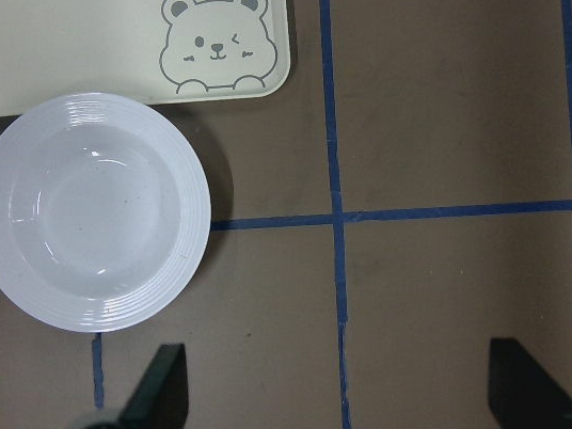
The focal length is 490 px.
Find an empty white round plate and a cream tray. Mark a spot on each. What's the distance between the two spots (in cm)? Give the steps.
Empty white round plate: pixel (91, 210), depth ~ 48.5 cm
Cream tray: pixel (83, 13), depth ~ 49.0 cm
Difference in the image plane ~ 19.6 cm
Depth difference = 49.0 - 48.5 = 0.5 cm
Straight-line distance = sqrt(difference in the image plane**2 + depth difference**2) = sqrt(19.6**2 + 0.5**2) = 19.6 cm
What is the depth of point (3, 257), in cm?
46.1
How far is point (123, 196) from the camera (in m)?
0.486
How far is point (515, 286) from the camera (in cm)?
48.6
